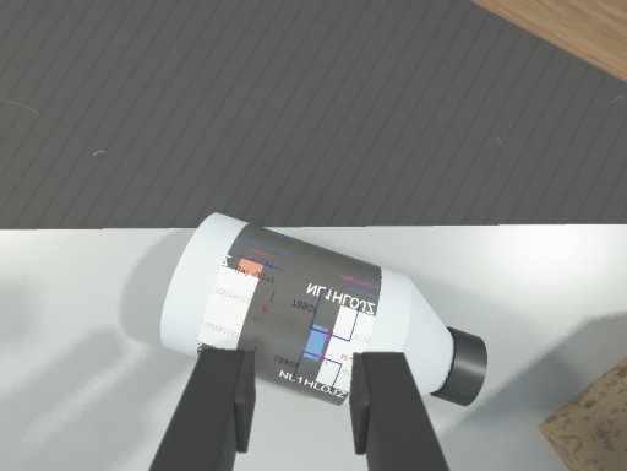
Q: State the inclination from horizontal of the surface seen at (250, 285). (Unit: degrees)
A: 13°
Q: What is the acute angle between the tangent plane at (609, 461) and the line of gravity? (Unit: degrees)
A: 0°
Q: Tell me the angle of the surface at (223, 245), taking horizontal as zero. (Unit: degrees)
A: 36°
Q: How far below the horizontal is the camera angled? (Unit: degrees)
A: 85°
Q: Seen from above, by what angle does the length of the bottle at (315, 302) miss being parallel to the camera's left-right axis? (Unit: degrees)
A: 18°
